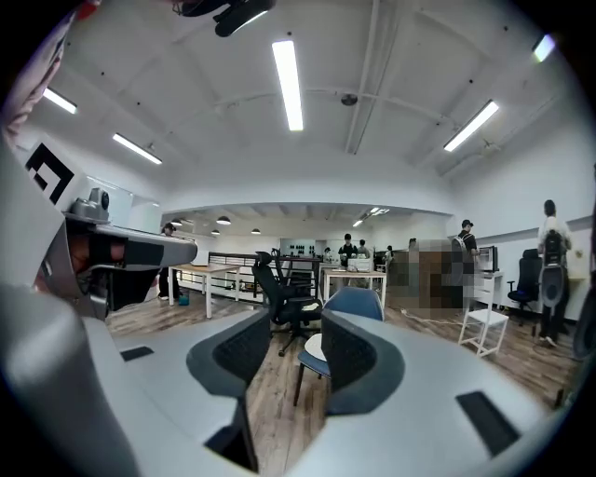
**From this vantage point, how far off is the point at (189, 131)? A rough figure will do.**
roughly 7 ft

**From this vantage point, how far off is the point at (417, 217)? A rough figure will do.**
roughly 12 ft

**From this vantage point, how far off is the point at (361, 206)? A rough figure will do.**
roughly 9 ft

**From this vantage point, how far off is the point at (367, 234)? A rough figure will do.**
roughly 18 ft

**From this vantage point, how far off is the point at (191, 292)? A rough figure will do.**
roughly 9 ft

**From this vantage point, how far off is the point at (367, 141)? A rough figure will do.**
roughly 8 ft

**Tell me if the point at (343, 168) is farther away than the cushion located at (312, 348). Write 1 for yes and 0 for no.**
1

